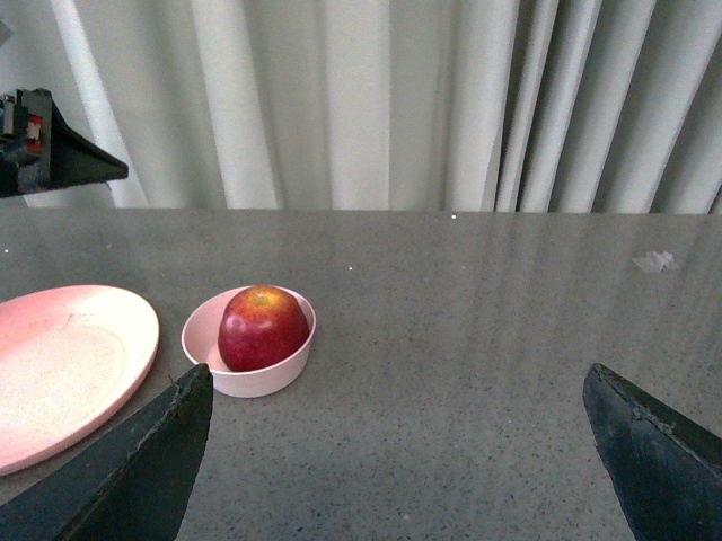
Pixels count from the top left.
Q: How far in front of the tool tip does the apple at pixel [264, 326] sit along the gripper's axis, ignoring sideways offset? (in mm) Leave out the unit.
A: 230
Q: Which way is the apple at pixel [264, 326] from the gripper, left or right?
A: left
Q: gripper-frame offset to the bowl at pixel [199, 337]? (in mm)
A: 160 to the left, then 188 down, then 255 forward
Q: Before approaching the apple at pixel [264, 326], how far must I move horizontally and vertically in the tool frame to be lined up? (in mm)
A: 90 to the left, then 156 down
